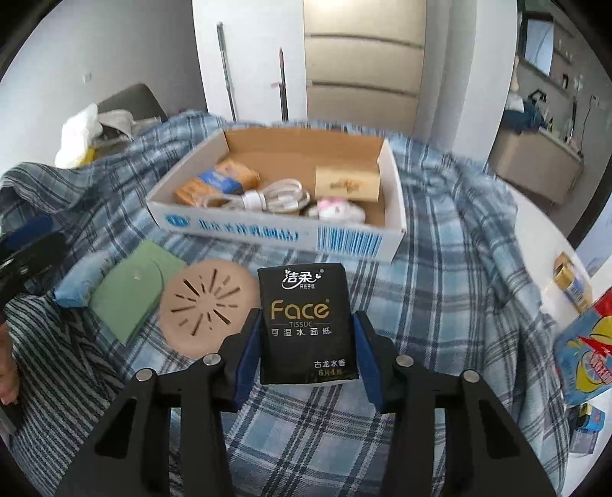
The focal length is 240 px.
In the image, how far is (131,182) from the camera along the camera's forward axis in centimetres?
28.3

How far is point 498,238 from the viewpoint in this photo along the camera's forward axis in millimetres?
160

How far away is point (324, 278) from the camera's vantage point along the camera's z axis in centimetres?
12.3

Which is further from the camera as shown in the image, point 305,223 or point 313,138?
point 313,138

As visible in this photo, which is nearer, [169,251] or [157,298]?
[157,298]

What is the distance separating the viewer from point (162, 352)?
14.2cm

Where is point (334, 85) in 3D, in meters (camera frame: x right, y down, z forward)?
(0.134, -0.770, 0.859)

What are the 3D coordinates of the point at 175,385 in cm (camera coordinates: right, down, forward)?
(-4.5, 4.5, 6.3)

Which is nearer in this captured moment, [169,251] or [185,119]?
[169,251]

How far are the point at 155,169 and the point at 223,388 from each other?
1.144ft

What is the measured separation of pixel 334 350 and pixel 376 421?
66 mm

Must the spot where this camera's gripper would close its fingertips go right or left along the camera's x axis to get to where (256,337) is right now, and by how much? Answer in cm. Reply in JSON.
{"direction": "left", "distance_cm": 2.3}

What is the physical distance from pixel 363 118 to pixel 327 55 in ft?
1.160

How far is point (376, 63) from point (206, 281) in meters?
1.081

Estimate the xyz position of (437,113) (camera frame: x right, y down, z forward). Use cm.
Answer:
(86.9, -93.6, 116.3)

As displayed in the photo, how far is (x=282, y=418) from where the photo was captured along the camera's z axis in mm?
119

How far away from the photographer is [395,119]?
35.73 inches

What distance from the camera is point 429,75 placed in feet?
3.328

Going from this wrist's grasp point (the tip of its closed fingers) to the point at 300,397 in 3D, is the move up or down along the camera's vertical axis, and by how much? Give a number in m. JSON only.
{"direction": "down", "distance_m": 0.052}

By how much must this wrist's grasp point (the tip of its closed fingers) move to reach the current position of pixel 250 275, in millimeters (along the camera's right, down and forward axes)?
(-41, -21, 40)

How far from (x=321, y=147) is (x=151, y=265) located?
10.17 inches

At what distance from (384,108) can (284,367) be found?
1.128 metres

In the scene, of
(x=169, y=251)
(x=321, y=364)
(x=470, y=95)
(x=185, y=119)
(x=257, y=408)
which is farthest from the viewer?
(x=470, y=95)

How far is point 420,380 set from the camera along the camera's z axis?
0.207 ft

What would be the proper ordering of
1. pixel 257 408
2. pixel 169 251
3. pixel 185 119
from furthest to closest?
pixel 185 119 → pixel 169 251 → pixel 257 408

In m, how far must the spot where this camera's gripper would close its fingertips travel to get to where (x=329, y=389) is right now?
0.050

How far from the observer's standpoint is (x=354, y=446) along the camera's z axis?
0.344 ft
